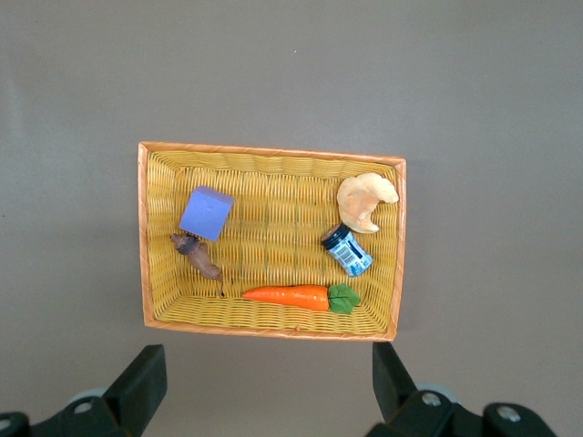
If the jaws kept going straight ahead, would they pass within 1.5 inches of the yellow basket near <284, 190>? no
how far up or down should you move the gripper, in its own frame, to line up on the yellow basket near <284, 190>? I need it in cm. Move 5.9 centimeters up.
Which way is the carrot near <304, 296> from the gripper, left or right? Right, as far as I can tell.
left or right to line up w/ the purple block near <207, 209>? That's left.
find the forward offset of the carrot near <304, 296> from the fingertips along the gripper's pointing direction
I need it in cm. 39.6 centimeters.
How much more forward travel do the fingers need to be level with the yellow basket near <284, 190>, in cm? Still 42.4 centimeters.
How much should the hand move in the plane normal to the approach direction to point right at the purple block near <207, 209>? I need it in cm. The gripper should go 11.3 centimeters left and 3.3 centimeters up.
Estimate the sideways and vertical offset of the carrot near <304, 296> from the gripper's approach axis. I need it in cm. The in-plane displacement from the gripper axis to the carrot near <304, 296> amounts to 3.2 centimeters right and 11.0 centimeters down.
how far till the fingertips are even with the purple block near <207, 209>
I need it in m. The purple block near <207, 209>: 0.363 meters.
